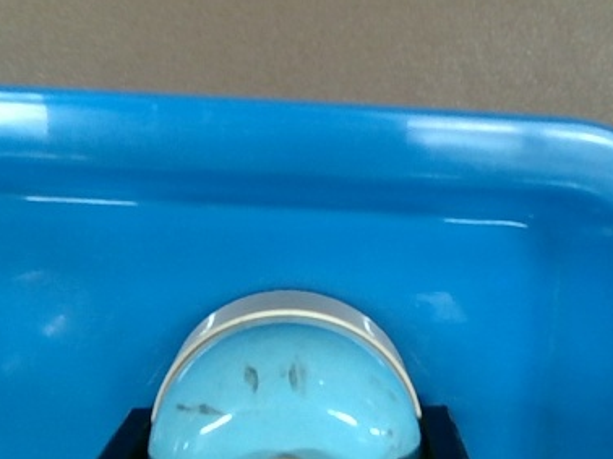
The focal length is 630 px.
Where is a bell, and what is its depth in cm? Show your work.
Position in the image: (287, 420)
Opposite edges: (150, 440), (420, 440)
Size in the image = 420 - 150 = 270 px
Actual size ≈ 5.6 cm
Distance = focal length * actual size / size in the image = 630 * 5.6 / 270 = 13.1 cm
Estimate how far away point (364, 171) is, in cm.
12.3
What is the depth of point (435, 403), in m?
0.157
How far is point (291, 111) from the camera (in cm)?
11.8
